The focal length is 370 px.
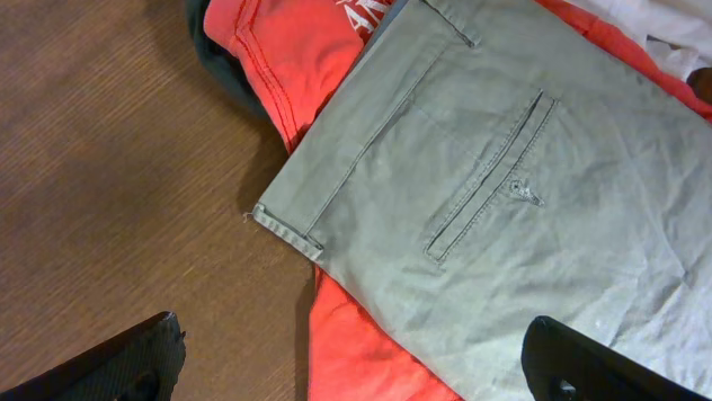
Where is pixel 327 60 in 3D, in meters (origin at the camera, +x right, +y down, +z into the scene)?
(-0.017, -0.085, 0.221)

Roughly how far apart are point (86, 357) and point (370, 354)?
0.658 feet

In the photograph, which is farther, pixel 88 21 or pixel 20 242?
pixel 88 21

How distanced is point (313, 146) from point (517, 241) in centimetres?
14.6

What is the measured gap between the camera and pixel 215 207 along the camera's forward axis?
249mm

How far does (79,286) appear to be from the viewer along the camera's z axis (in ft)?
0.76

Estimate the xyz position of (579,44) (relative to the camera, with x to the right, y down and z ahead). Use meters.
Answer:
(0.155, -0.108, 0.252)

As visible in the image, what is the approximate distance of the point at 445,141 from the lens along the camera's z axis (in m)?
0.23

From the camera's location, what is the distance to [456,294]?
23.6 cm

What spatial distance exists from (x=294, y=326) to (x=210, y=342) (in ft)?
0.18

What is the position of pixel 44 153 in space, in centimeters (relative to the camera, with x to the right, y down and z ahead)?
(-20.6, -3.1, 23.8)

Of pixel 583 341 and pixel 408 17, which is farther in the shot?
pixel 408 17

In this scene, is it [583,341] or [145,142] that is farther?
[145,142]

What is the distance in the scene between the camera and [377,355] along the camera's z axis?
244 millimetres

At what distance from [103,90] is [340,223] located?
0.19m

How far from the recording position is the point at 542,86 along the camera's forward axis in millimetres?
246

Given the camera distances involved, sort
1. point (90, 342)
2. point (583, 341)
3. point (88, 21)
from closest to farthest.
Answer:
point (583, 341) → point (90, 342) → point (88, 21)

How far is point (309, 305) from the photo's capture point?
9.83 inches

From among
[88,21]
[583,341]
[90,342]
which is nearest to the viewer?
[583,341]

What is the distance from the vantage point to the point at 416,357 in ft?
0.78

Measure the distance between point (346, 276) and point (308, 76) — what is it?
0.12 m

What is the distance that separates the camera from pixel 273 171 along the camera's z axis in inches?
10.09

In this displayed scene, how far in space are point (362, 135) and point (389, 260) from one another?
0.262 ft
